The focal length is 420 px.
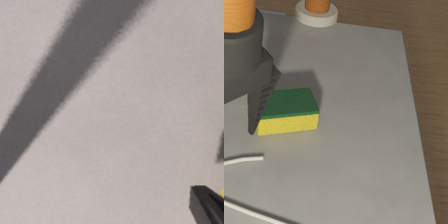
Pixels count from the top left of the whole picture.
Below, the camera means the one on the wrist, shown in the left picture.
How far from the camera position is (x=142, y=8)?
0.142 meters

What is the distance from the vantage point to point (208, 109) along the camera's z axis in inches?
5.82

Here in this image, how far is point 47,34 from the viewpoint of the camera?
0.452 feet

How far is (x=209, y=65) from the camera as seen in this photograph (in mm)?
147
